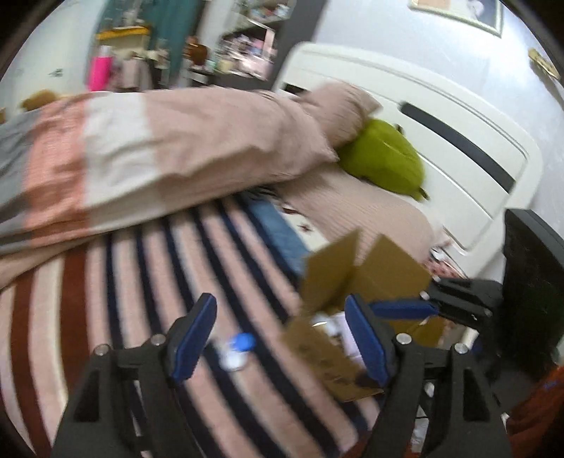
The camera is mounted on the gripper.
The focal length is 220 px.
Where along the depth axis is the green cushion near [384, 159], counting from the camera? About 0.576 m
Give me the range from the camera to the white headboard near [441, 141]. About 0.551 m
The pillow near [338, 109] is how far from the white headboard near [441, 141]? About 0.410 m
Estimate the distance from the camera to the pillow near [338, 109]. About 0.503 m
